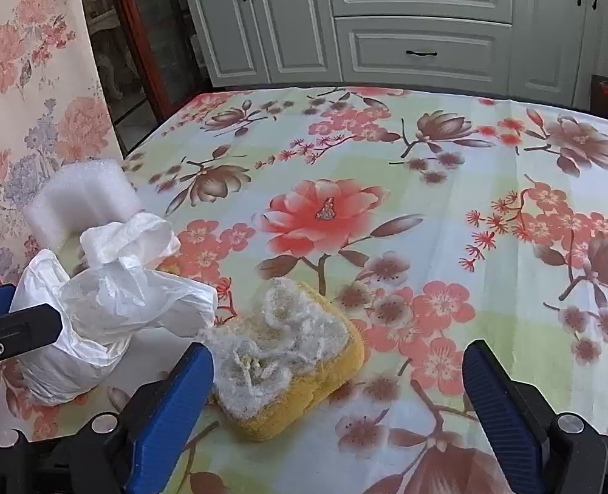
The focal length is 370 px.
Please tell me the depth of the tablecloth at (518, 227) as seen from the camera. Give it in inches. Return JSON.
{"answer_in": 8}
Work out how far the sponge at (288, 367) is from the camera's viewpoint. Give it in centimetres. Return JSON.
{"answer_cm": 14}
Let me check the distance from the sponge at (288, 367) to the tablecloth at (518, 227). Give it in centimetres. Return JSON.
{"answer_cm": 16}
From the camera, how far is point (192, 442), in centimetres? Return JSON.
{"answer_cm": 15}
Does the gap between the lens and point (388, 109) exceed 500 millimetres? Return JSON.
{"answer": false}
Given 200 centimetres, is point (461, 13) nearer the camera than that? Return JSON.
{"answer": true}
